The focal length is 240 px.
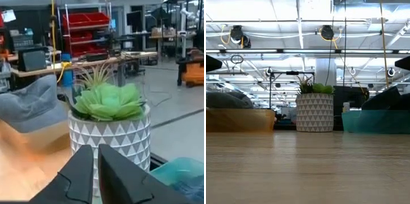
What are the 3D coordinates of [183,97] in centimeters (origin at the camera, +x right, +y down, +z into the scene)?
(125.7, -7.4, 388.6)

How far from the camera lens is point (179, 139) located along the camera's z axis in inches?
97.94

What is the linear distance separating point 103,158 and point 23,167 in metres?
0.422

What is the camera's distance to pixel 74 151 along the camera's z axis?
382 millimetres

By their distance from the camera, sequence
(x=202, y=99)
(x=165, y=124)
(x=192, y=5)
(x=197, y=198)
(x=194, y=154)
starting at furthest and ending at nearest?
1. (x=192, y=5)
2. (x=202, y=99)
3. (x=165, y=124)
4. (x=194, y=154)
5. (x=197, y=198)

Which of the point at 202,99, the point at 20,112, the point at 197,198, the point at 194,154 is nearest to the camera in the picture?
the point at 197,198

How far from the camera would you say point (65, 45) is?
543.0 centimetres

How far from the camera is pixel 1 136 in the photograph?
600 millimetres

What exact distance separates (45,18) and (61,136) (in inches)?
209.72

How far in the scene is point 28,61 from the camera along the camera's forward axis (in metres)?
2.373

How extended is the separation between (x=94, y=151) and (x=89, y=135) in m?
0.025

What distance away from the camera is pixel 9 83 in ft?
7.571

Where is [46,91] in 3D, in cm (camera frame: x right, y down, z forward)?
(-14.1, -2.6, 58.3)

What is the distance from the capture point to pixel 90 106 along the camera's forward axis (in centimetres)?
33.4

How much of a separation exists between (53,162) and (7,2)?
5.467m

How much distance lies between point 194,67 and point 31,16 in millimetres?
3498

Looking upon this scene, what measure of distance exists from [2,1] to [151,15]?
11.837 ft

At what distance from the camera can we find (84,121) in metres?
0.345

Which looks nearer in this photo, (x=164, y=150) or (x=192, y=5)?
(x=164, y=150)

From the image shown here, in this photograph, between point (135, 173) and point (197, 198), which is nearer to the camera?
point (135, 173)

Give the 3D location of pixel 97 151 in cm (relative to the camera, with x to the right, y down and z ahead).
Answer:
(-0.8, 6.8, 32.7)

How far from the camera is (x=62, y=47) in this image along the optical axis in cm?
543.7

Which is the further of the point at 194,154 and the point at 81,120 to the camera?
the point at 194,154
